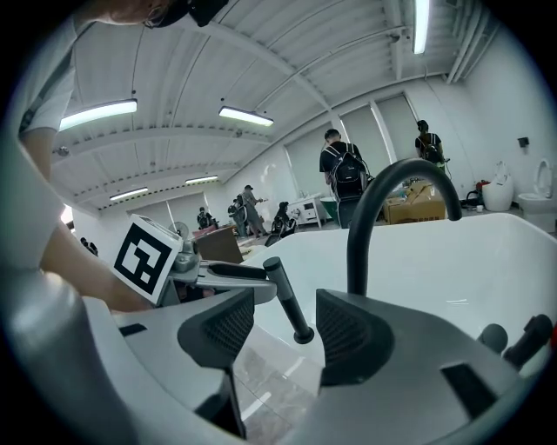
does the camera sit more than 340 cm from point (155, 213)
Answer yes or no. Yes.
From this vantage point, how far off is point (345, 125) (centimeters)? 303.5 cm.
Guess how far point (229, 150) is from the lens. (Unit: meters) 4.306 m.
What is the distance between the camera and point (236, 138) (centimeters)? 326.3 cm.
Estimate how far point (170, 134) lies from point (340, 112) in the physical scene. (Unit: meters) 4.382 m.
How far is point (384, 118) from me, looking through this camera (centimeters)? 232.3 cm.
